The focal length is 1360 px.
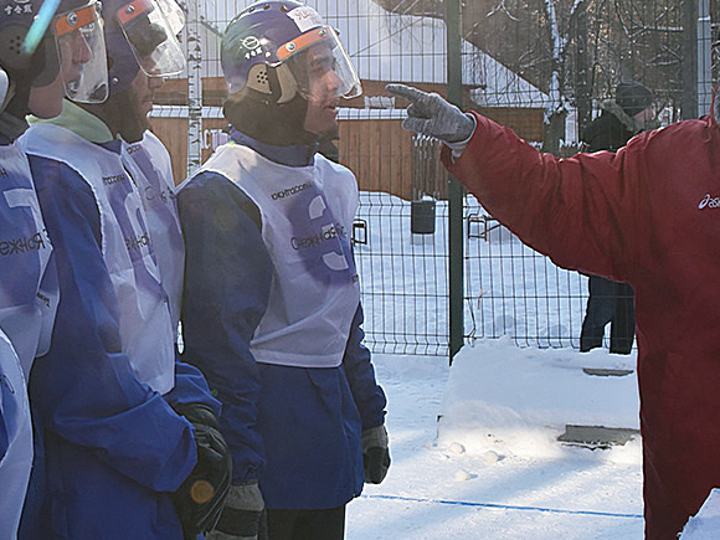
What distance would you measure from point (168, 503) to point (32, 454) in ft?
1.41

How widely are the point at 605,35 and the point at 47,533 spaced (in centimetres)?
3044

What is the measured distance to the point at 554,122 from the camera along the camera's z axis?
23662mm

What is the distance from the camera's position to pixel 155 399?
95.5 inches

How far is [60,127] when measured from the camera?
272 cm

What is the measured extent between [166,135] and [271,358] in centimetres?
2019

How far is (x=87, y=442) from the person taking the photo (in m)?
2.32

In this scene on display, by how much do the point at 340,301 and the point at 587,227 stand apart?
0.62 m

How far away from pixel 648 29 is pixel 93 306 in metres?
22.8

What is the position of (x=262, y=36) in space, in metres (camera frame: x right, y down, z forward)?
(-0.23, -0.55, 3.26)

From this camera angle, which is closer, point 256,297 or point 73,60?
point 73,60

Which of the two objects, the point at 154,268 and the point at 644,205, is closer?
the point at 154,268

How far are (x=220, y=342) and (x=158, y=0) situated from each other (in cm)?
84

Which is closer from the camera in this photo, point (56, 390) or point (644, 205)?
point (56, 390)

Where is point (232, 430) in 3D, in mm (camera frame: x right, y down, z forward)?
(-278, 350, 2955)

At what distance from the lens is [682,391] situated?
10.5 feet

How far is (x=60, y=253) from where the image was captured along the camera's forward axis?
2416 mm

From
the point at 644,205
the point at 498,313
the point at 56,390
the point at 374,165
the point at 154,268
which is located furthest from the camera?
the point at 374,165

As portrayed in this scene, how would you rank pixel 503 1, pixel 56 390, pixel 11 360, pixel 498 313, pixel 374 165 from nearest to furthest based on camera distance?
pixel 11 360 → pixel 56 390 → pixel 498 313 → pixel 374 165 → pixel 503 1

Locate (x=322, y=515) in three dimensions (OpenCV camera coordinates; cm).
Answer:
(-9, 59, 327)

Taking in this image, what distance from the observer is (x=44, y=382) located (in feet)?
7.75

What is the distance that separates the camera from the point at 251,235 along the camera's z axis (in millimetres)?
3124

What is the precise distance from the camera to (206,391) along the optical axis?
2.74 meters
